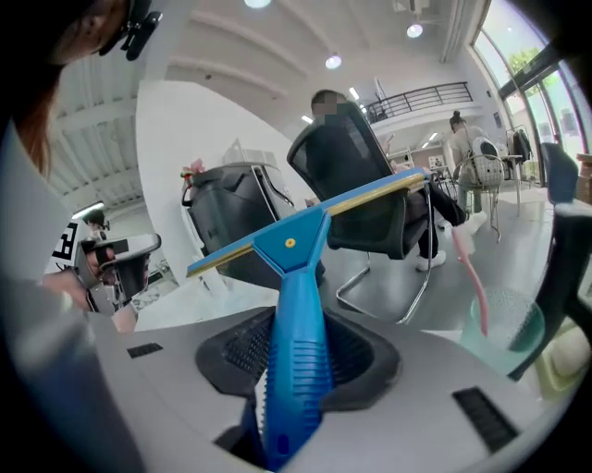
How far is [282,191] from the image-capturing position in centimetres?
101.9

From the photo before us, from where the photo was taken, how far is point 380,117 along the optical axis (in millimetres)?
3865

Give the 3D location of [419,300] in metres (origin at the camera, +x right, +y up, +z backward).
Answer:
(0.727, -0.378, -0.638)

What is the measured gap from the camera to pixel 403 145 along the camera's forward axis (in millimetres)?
4343

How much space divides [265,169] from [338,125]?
25.11 inches

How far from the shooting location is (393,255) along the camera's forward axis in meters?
0.504

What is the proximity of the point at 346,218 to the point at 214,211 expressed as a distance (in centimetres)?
73.8

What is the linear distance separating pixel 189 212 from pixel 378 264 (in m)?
1.678

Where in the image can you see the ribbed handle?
(299, 314)

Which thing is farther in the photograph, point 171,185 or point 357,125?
point 171,185

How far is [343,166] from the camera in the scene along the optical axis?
518 mm

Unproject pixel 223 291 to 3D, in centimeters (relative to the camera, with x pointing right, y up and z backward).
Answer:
(-27.8, -20.2, -46.9)

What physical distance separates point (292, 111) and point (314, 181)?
6950 millimetres

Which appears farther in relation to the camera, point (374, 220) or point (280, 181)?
point (280, 181)

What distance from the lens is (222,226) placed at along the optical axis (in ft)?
2.352

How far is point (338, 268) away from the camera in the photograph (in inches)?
54.71

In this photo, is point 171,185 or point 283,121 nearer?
point 171,185

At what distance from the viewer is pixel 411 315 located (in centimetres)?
58.1
